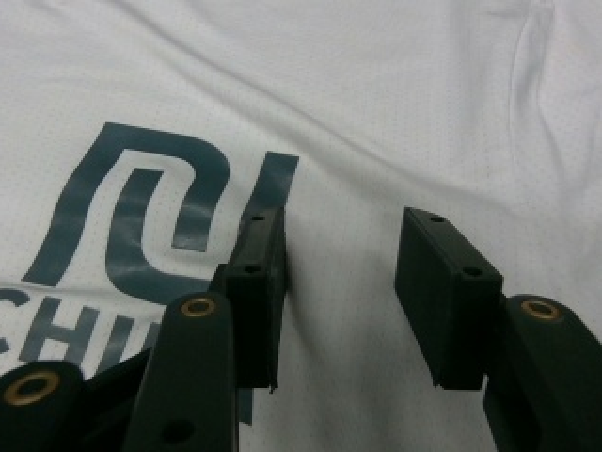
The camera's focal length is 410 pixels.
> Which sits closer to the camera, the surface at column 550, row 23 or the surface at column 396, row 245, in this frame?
the surface at column 396, row 245
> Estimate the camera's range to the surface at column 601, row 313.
0.109m
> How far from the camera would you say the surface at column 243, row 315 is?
0.075m
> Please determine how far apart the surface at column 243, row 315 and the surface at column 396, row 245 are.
0.058m
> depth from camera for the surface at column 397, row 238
0.120m
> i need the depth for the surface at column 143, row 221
0.120m
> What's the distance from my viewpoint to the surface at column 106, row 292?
0.110m
